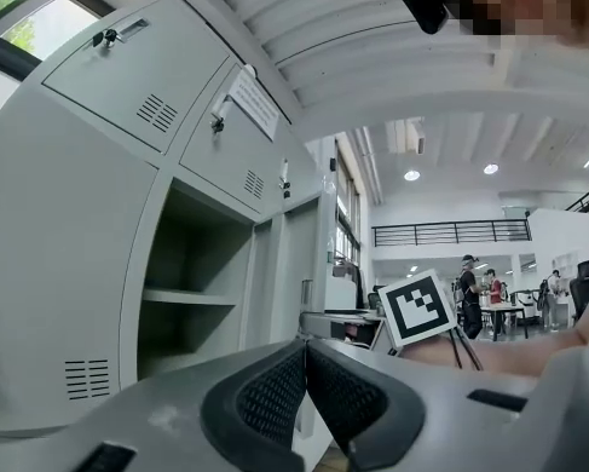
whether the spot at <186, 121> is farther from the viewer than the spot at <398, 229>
nope
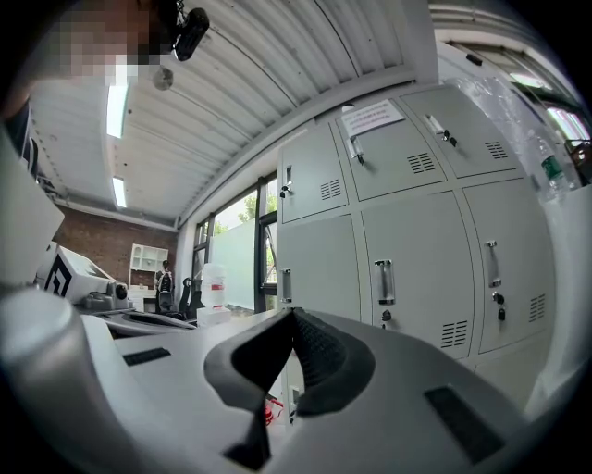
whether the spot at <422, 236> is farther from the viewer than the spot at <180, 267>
nope
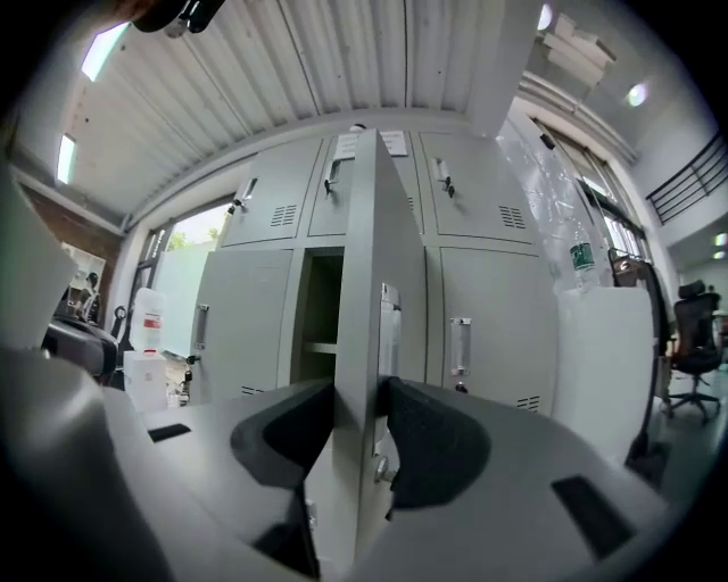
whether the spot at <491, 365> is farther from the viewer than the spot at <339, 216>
nope
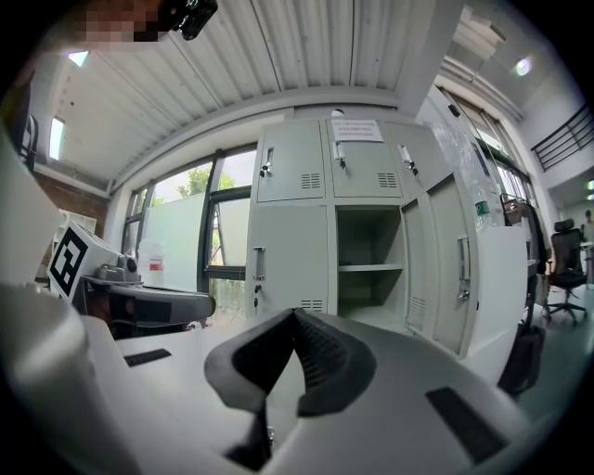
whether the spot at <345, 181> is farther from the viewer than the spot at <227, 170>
nope
